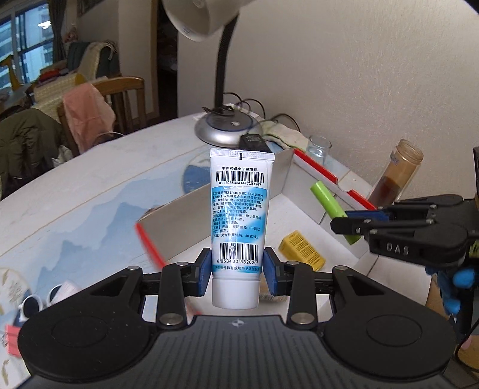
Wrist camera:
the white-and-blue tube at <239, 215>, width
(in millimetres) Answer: about 35 mm
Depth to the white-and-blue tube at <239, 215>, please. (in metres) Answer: about 0.140 m
